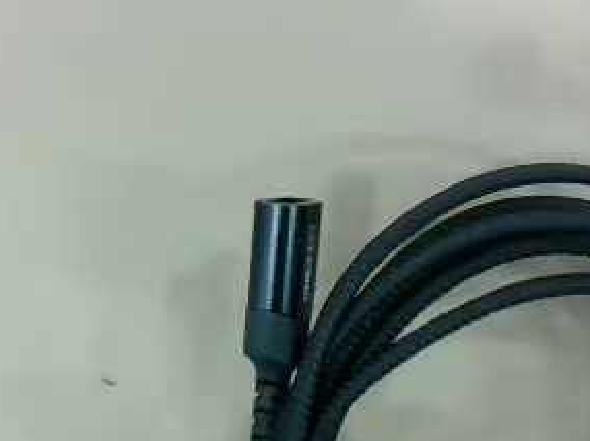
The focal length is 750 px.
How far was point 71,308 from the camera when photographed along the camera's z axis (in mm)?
177

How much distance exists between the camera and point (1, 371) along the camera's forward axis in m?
0.18

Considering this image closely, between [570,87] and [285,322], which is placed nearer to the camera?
[285,322]

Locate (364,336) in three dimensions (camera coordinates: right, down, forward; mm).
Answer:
(13, 21, 137)

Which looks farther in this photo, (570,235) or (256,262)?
(570,235)

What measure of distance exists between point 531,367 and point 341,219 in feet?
0.20

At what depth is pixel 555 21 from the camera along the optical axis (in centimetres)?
17.2

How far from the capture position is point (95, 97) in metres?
0.17

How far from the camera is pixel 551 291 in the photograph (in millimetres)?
152

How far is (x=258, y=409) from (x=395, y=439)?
60mm

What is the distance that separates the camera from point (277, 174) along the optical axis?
175 millimetres

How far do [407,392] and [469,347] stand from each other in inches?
0.74

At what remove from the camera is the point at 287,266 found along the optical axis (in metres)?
0.13

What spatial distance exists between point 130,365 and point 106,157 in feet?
0.17

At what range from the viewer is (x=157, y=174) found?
0.573 feet

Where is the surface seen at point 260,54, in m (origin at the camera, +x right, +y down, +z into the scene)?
(-0.008, -0.039, 0.173)

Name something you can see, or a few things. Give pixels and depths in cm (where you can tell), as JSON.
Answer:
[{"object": "chunky plug", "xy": [283, 266], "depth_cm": 12.9}, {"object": "coiled black cable", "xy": [560, 400]}]

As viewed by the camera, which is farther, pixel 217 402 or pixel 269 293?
pixel 217 402
